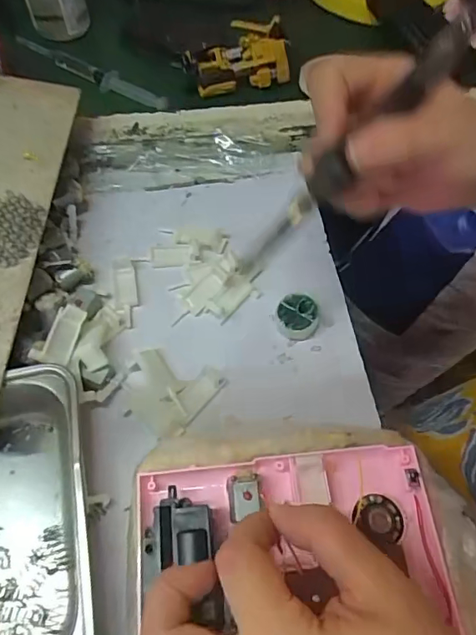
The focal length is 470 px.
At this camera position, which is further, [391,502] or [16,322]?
[16,322]

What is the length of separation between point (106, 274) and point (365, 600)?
29.2 centimetres

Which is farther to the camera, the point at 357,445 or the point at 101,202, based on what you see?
the point at 101,202

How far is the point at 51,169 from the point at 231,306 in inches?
6.79

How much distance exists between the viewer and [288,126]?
0.46m

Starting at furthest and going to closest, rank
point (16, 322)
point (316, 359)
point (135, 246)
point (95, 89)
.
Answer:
point (95, 89) > point (135, 246) > point (316, 359) > point (16, 322)

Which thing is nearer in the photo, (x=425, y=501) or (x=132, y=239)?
(x=425, y=501)

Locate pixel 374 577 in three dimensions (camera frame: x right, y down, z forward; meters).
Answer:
(0.053, 0.101, 0.184)

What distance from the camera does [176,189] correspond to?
432mm

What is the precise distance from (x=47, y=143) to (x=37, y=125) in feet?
0.07

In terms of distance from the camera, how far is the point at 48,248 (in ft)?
1.18

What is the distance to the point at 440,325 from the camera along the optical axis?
2.315 ft

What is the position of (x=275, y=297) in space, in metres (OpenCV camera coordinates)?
(0.029, -0.016, 0.373)

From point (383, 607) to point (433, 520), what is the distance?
108 mm

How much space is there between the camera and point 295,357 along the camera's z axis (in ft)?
1.16

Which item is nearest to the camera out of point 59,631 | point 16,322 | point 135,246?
point 59,631

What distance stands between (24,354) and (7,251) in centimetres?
7.3

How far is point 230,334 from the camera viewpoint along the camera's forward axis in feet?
1.18

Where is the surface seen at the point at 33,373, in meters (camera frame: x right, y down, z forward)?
(-0.130, 0.036, 0.302)

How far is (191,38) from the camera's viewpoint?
1.952 feet

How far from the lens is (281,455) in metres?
0.28

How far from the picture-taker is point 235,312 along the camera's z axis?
368 mm

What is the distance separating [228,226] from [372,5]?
0.35m
